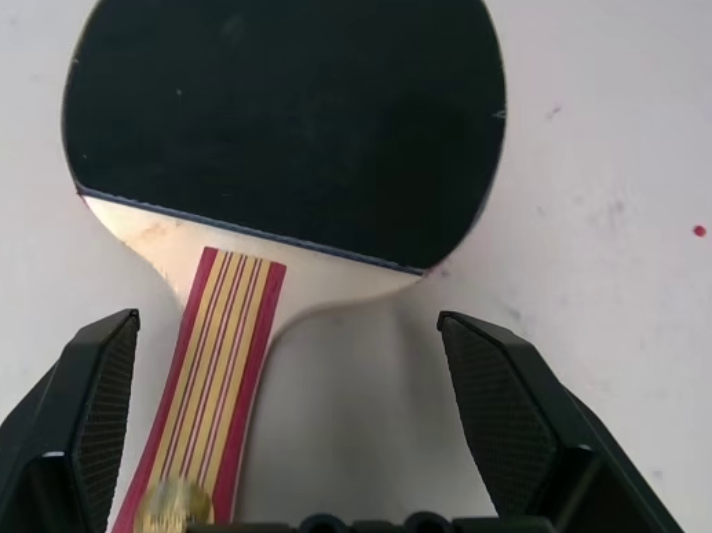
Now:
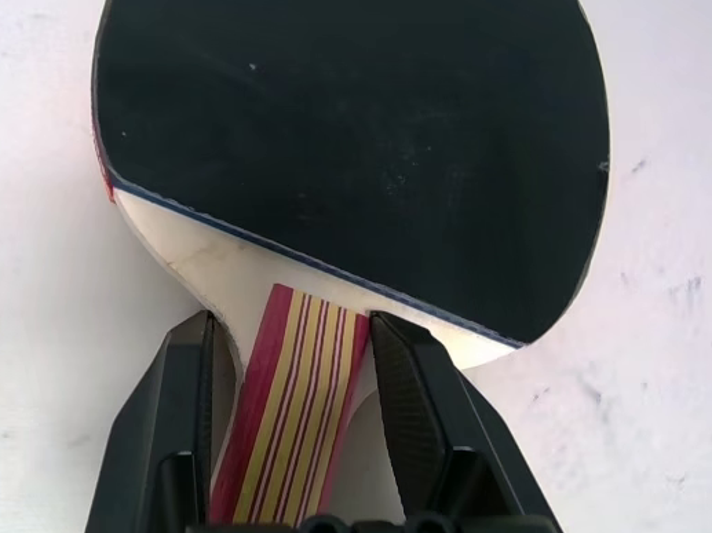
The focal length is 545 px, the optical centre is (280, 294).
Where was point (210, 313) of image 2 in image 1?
hidden
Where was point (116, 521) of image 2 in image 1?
on the gripper
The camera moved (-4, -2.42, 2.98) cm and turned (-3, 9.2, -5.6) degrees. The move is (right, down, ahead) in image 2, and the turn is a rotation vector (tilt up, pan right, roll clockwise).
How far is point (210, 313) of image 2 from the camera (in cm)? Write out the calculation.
Same point in image 1: hidden, so can't triangulate
Estimated depth ≈ 13.7 cm
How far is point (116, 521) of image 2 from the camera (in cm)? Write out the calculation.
Same point in image 1: it moves with the camera, so can't triangulate
Estimated depth ≈ 7.5 cm
